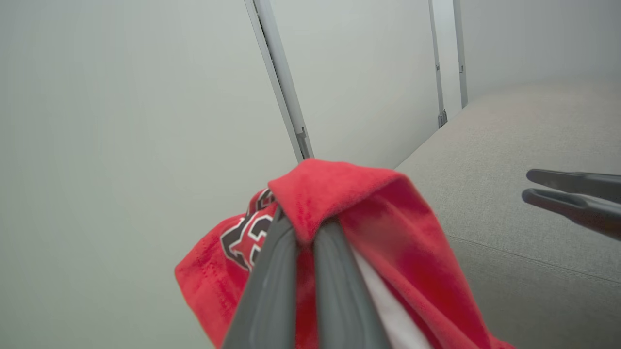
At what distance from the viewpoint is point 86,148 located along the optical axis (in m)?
0.412

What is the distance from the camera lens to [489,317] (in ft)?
1.199

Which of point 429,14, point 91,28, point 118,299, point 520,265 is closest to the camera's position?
point 520,265

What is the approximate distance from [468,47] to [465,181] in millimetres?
1045

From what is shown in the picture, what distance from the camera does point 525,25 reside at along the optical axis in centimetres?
93.7

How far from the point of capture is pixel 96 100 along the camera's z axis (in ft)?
1.362

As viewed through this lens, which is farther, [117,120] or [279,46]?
[279,46]

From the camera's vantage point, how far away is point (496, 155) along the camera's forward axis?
0.517 m

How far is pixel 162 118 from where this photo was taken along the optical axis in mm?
491

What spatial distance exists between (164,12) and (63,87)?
0.238 meters

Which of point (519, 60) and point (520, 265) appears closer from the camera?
point (520, 265)

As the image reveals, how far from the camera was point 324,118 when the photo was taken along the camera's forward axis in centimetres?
81.0

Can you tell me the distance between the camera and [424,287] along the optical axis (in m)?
0.091

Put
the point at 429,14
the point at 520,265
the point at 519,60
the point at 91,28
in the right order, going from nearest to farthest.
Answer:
the point at 520,265 → the point at 91,28 → the point at 519,60 → the point at 429,14

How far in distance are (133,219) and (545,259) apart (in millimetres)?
703

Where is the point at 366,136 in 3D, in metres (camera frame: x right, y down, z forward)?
(0.230, -0.128, 0.980)

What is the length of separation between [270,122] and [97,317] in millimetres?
574

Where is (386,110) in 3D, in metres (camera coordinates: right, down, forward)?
(0.343, -0.257, 1.063)

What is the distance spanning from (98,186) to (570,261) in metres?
0.756

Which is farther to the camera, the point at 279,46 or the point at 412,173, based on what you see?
the point at 279,46

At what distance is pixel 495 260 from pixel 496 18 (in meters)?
1.180

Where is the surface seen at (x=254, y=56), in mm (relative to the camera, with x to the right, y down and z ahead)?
(-148, -292, 617)

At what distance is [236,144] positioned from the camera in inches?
23.86
